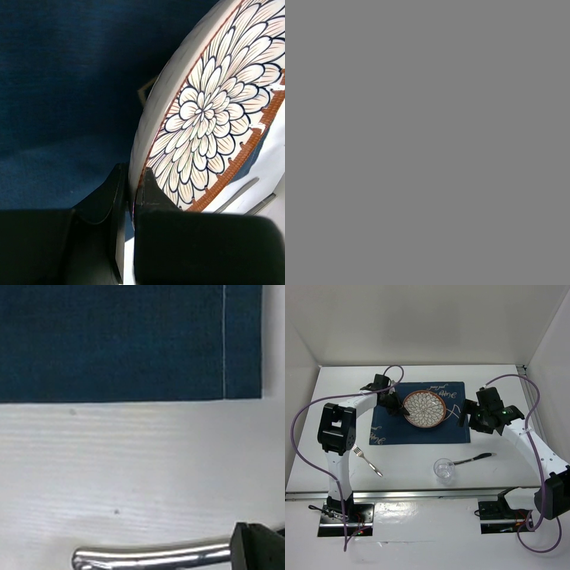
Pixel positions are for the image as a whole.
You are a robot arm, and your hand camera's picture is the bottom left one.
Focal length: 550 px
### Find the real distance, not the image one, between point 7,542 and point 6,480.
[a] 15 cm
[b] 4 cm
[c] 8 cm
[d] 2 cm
b

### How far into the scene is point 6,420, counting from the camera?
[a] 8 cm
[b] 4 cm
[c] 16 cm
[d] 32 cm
d

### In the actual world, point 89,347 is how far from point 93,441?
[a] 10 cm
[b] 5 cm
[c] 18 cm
b

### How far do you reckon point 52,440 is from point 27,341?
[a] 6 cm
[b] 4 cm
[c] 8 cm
a

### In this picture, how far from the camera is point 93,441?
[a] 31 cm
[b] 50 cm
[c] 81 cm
a

